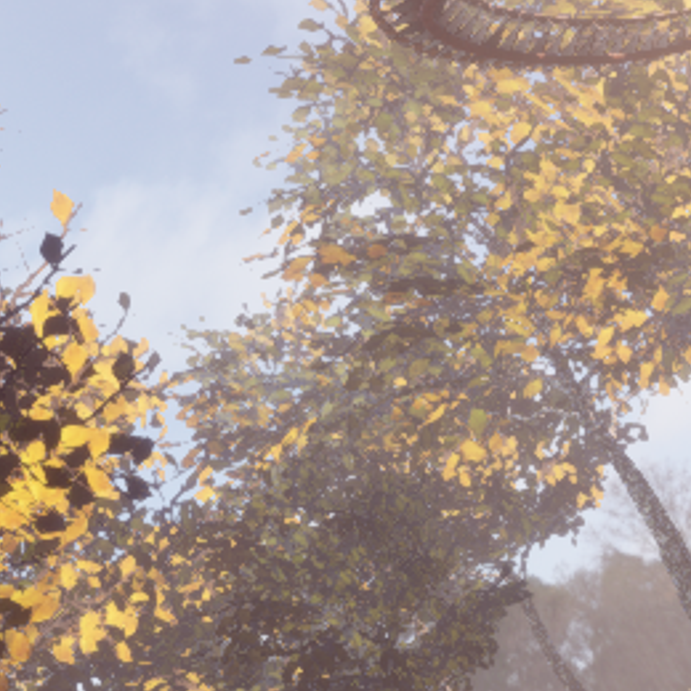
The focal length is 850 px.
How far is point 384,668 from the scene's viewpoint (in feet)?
112

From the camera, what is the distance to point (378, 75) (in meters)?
45.5

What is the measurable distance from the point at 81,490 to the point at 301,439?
41031mm

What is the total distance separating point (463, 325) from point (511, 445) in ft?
61.4

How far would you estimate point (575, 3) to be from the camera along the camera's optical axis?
36670 mm

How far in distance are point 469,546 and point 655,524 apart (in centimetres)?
1369

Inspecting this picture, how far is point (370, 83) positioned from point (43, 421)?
31.8 m

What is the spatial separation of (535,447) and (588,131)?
21.3 metres

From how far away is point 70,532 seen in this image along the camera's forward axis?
93.0ft

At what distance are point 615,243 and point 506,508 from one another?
19746 millimetres

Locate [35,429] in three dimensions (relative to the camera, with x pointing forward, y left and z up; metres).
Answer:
(20.44, 7.05, -1.65)

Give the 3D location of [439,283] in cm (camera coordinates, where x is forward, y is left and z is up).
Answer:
(3462, -384, 282)

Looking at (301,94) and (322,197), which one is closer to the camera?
(301,94)

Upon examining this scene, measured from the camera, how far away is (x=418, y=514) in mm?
43461

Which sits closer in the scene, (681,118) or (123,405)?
(123,405)

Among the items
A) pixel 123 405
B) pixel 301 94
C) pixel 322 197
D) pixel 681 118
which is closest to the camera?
pixel 123 405

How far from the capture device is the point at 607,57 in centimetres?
2973

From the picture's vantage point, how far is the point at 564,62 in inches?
1120

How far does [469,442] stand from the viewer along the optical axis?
50.0 meters

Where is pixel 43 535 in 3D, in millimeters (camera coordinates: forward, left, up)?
(23616, 7730, -4520)

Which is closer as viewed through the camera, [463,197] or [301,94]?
[463,197]

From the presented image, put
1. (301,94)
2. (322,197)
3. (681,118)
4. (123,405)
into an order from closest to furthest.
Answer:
1. (123,405)
2. (681,118)
3. (301,94)
4. (322,197)

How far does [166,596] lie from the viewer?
4940 centimetres
